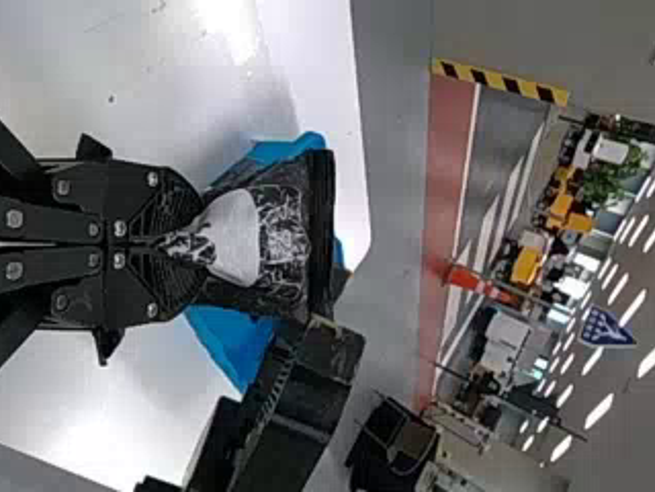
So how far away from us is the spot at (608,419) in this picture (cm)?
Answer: It's about 538.3 centimeters away.
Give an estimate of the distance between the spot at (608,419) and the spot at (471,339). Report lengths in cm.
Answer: Best guess: 251.1 centimeters.
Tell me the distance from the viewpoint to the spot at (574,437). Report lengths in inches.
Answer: Roughly 235.9 inches.
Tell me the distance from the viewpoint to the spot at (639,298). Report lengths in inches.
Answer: 248.8 inches or so.
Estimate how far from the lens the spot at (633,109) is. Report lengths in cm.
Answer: The spot at (633,109) sits about 209.3 centimeters away.
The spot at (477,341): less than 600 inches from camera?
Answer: yes
